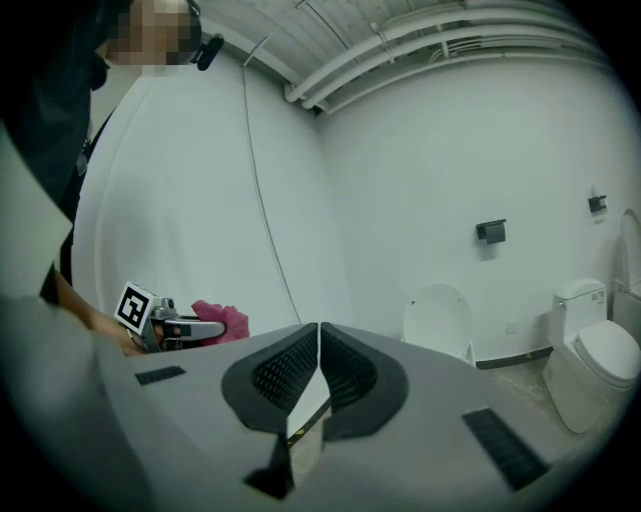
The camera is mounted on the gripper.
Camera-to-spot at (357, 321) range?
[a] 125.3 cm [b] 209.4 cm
a
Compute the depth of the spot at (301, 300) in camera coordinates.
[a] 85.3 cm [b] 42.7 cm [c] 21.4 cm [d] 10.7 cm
a
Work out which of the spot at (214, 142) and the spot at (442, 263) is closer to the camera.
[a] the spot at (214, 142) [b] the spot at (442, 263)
a
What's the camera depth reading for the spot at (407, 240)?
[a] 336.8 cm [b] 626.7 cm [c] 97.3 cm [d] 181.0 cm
c
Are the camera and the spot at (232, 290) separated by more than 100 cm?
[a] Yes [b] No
b
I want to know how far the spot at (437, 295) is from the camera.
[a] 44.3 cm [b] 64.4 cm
b
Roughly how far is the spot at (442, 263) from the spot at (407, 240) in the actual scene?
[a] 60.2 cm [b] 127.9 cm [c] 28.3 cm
c
